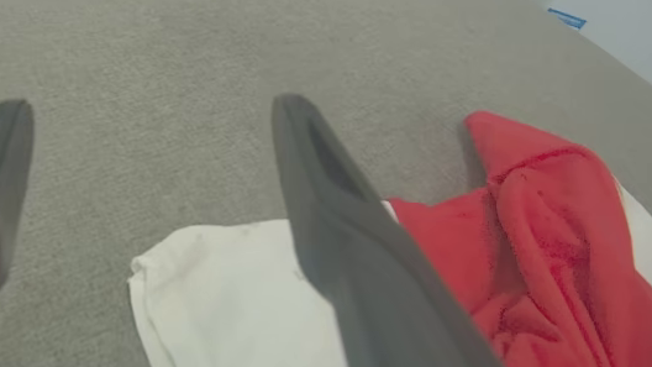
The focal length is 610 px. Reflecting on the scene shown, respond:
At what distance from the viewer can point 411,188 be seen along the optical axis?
1.165 feet

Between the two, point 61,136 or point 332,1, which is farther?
point 332,1

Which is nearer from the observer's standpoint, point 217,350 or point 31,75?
point 217,350

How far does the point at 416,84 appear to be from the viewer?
42.8 cm

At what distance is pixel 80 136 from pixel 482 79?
29.5 centimetres

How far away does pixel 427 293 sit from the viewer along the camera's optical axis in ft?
0.240

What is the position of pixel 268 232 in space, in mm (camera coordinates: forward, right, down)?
(292, -27, 23)

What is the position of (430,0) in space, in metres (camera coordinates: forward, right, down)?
(0.537, 0.090, -0.157)

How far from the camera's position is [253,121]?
34.4 centimetres

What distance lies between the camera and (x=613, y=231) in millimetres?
318

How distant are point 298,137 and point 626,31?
128.4 cm

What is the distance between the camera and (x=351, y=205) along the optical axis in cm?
8.3

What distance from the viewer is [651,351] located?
28.7 centimetres

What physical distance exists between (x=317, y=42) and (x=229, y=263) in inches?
8.08

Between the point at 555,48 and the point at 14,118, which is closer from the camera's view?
the point at 14,118

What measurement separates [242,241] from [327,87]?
0.472 ft

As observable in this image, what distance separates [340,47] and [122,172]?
199 millimetres

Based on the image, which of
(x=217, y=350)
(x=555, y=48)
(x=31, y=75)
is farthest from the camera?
(x=555, y=48)

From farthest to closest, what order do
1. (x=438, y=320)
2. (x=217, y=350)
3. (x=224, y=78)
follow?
1. (x=224, y=78)
2. (x=217, y=350)
3. (x=438, y=320)

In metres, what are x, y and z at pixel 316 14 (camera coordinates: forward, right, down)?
(0.455, -0.005, -0.126)

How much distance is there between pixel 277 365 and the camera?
0.253m

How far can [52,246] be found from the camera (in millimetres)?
248

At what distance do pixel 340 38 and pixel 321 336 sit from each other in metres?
0.237
